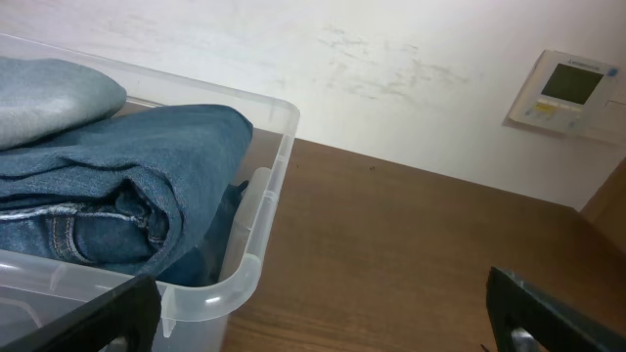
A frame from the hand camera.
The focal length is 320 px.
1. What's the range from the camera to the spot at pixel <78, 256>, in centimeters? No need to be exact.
17 centimeters
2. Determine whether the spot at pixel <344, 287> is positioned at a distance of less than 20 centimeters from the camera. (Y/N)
N
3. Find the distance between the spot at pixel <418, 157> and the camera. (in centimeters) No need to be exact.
64 centimeters
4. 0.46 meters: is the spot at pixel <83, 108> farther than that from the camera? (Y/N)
N
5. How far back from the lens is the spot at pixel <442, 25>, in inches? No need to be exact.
21 inches
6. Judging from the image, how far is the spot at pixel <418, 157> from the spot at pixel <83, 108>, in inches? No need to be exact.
22 inches
